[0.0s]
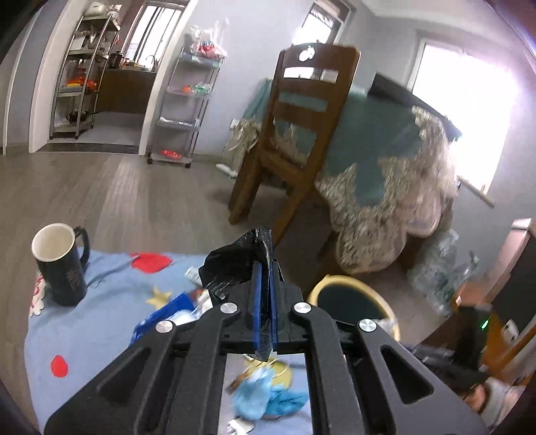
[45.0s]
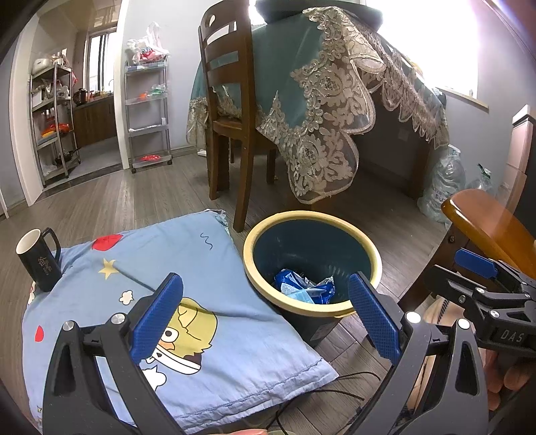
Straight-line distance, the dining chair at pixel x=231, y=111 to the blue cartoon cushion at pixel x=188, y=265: 598 mm.
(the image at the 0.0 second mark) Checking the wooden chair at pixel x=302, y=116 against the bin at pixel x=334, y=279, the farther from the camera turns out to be the wooden chair.
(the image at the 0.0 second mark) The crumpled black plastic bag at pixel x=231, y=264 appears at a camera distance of 137 mm.
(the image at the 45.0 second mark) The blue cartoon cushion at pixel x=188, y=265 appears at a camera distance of 355 mm.
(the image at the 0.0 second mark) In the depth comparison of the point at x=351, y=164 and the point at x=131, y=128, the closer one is the point at x=351, y=164.
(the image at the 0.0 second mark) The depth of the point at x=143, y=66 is 2267 mm.
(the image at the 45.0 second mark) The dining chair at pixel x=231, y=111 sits 694 mm from the camera.
